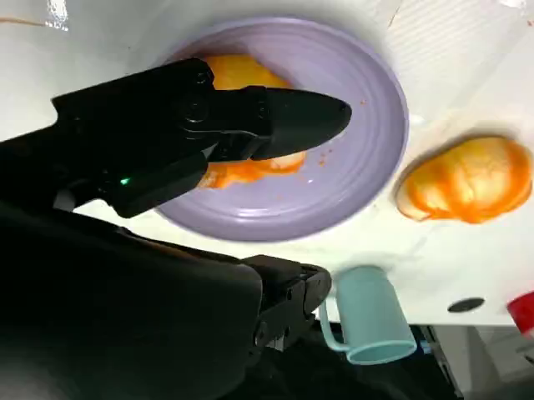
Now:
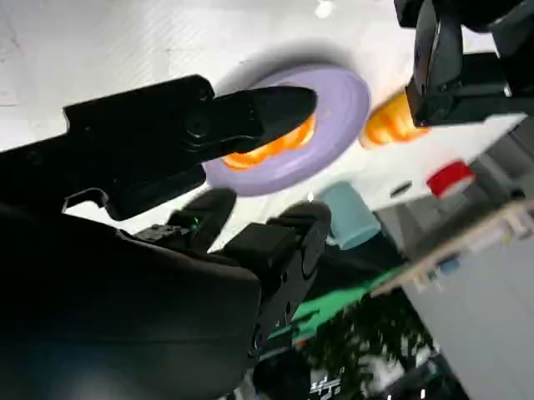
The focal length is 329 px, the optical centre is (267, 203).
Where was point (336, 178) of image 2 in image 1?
[361, 257]
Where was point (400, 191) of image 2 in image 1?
[465, 306]
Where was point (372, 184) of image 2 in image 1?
[419, 283]
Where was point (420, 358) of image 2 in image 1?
out of view
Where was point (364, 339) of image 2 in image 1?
out of view
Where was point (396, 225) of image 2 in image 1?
[464, 358]
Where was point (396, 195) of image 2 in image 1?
[458, 310]
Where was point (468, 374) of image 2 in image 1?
out of view
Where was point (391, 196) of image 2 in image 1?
[450, 309]
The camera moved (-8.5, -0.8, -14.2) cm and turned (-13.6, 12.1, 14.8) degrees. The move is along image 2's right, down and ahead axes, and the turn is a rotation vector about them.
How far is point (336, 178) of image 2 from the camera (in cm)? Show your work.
Match in image 1: (361, 257)
Lens distortion: small
With the camera's turn undone = (361, 257) rotated by (13.6, -12.1, -14.8) degrees = (290, 162)
Shift in x = 290 − 336 = -46 px
Pixels from centre = 290 − 267 = 23 px
Depth = (focal length × move right − pixels from centre × move ahead) ÷ shift = (329 × (-8.5) − 23 × (-14.2)) ÷ (-46) = (-2796.5 − (-326.6)) ÷ (-46) = -2469.9 ÷ (-46) = 53.7 cm
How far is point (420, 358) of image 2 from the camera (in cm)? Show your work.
Match in image 1: out of view, so can't triangulate
Estimated depth ≈ 366.3 cm
